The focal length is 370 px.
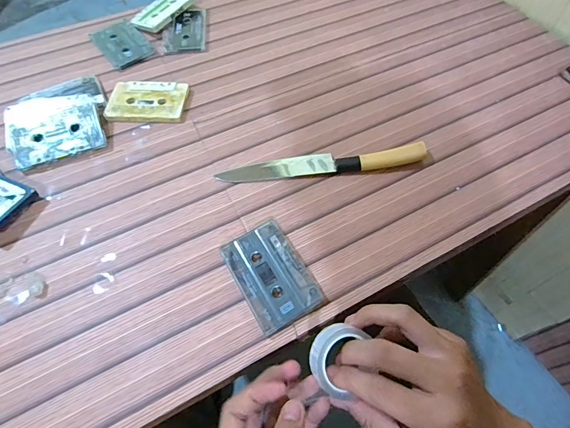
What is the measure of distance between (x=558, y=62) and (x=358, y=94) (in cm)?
30.7

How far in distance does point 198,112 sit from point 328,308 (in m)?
0.31

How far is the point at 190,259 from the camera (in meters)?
0.39

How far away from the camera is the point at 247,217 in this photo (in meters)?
0.41

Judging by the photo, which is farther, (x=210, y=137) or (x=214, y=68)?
(x=214, y=68)

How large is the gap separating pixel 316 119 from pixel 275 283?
0.750 ft

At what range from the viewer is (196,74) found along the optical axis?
53.1 cm

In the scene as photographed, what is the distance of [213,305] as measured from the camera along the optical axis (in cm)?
36.9

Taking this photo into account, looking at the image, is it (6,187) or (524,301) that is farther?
(524,301)

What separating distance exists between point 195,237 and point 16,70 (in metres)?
0.43

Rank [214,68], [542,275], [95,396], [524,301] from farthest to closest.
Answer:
[524,301] → [542,275] → [214,68] → [95,396]

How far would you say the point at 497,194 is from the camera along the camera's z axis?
40.9 centimetres

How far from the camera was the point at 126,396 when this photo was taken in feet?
1.10

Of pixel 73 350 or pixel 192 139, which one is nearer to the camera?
pixel 73 350

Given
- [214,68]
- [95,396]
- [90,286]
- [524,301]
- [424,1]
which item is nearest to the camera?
[95,396]

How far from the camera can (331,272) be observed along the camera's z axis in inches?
14.71

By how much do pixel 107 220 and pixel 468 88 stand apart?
49.8 cm

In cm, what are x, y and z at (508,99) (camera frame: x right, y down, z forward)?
(30.9, -15.9, 47.8)

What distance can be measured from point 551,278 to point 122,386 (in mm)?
859

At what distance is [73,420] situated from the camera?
33.1 cm

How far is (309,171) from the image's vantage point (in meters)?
0.43

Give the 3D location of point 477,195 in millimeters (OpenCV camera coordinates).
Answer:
(222, -22, 409)

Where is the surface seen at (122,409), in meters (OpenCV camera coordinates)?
(-0.133, 0.159, 0.332)
